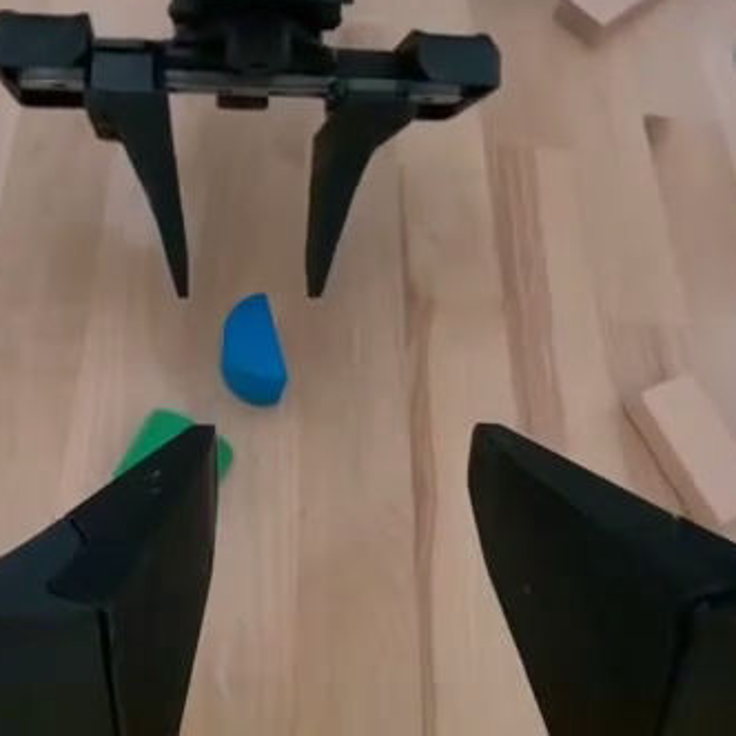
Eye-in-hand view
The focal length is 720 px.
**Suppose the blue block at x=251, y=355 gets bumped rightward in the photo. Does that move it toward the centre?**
Yes.

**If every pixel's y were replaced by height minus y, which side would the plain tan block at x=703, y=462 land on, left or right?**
Right.

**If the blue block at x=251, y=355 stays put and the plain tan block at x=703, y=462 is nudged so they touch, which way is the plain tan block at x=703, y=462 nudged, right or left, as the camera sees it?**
Left.

